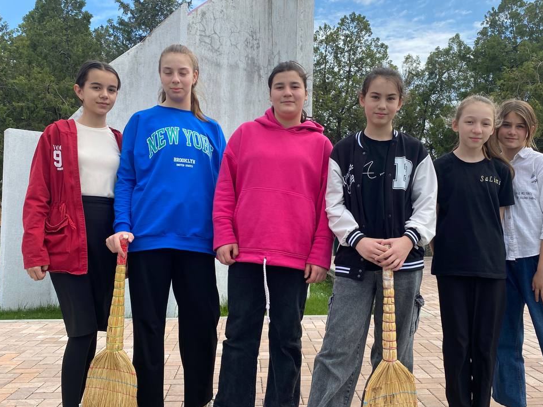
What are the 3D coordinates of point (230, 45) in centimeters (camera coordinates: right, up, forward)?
(-52, 208, 691)

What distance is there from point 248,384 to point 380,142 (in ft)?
4.71

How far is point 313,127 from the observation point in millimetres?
2838

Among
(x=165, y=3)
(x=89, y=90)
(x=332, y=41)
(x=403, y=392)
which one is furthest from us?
(x=165, y=3)

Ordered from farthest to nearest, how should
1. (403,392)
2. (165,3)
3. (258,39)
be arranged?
1. (165,3)
2. (258,39)
3. (403,392)

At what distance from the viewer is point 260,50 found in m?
7.13

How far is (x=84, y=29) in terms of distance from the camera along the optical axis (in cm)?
2741

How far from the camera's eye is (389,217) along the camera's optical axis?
2.50m

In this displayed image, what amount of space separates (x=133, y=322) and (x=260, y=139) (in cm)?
119

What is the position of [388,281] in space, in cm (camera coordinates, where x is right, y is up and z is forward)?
(56, -37, 243)

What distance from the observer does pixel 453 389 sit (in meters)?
2.63

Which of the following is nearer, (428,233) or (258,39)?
(428,233)

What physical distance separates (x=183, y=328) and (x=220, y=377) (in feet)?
1.11

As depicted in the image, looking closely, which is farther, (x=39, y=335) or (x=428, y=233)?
(x=39, y=335)

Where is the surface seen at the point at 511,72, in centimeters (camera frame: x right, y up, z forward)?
(676, 371, 1429)

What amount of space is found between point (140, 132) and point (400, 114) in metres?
20.2

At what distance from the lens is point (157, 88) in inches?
259

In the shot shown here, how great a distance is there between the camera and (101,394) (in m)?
2.60

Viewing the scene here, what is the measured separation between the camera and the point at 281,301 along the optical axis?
8.72 ft

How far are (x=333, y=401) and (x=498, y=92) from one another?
13987 mm

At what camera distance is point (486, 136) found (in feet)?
8.90

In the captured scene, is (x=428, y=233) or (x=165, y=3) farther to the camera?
(x=165, y=3)

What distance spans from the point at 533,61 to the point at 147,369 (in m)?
13.9
